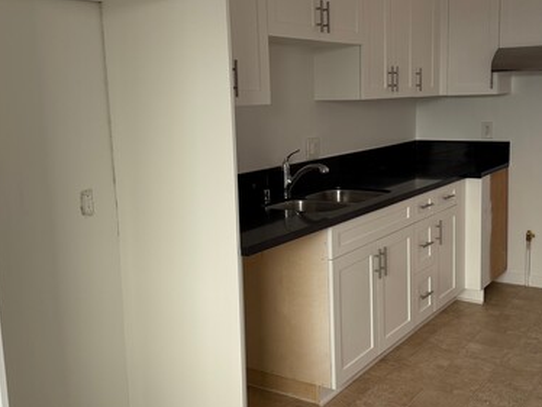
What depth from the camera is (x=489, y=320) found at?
405cm

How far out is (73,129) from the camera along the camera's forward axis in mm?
2456

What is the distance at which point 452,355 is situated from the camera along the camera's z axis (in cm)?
356

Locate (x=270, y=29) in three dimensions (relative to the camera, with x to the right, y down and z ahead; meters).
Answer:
(0.00, -0.76, 2.89)

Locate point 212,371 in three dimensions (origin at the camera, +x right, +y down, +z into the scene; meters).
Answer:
(-0.21, 0.62, 2.48)

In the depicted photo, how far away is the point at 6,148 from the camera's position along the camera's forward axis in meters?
2.25

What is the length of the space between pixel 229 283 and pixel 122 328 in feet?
2.05

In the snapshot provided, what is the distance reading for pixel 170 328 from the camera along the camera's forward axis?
2584mm

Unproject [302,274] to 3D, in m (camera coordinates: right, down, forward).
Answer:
(0.14, 0.32, 2.98)

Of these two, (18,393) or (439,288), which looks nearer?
(18,393)

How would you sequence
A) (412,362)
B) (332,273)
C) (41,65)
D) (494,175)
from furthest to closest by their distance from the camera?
(494,175) > (412,362) > (332,273) > (41,65)

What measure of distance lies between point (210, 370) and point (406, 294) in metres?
1.45

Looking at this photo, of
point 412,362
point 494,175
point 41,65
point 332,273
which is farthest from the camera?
point 494,175

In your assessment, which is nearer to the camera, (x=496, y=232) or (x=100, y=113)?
(x=100, y=113)

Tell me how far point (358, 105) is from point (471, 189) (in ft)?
2.97

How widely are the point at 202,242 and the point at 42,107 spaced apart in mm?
722

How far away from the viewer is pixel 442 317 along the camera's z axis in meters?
4.12

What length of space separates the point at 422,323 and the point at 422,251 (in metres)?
0.47

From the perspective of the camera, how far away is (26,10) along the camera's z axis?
2.26m

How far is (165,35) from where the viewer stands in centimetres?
236

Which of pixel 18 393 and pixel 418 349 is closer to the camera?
pixel 18 393

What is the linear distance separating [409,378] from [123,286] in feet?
4.98

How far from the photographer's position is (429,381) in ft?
10.7
